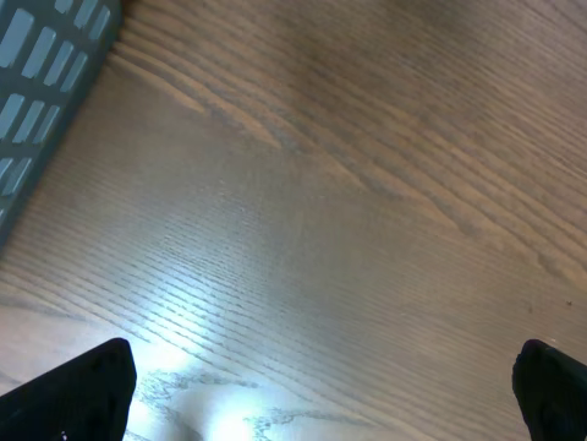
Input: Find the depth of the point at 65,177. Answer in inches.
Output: Approximately 12.2 in.
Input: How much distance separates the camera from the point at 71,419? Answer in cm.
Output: Approximately 7.7 cm.
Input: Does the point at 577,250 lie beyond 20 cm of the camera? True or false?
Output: true
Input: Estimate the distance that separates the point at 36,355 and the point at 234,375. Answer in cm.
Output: Close to 15.2 cm.
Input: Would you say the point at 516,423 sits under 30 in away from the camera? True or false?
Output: true
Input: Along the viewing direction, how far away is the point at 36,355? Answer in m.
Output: I'd estimate 0.320 m.
